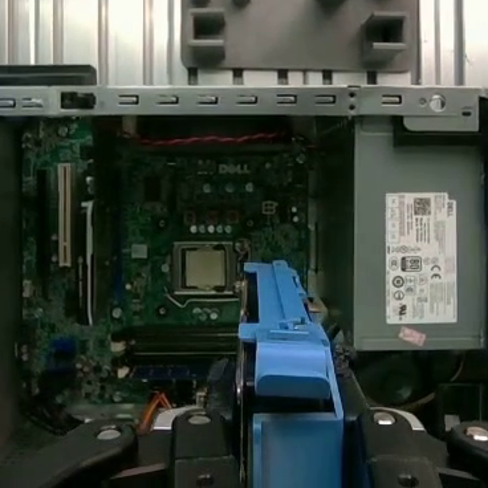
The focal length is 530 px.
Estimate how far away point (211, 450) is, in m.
0.102
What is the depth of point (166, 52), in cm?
46.0
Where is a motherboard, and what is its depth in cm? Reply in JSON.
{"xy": [141, 228], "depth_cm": 44.7}
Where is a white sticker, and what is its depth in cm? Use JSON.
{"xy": [422, 279], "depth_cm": 31.1}
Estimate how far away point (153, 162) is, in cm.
44.7
